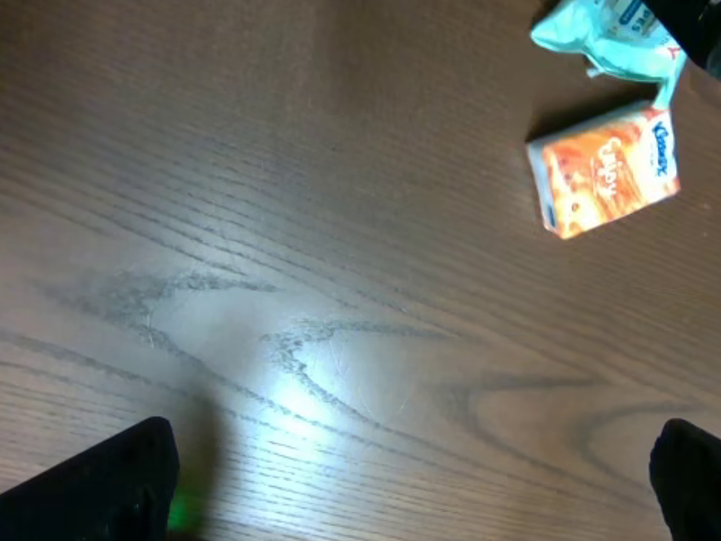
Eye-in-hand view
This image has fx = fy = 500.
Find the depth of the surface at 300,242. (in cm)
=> 27.9 cm
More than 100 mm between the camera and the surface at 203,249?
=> yes
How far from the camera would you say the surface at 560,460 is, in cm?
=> 33.6 cm
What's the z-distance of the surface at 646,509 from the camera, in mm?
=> 355 mm
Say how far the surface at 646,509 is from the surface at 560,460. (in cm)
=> 9.3 cm
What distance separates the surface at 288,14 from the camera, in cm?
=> 24.4 cm
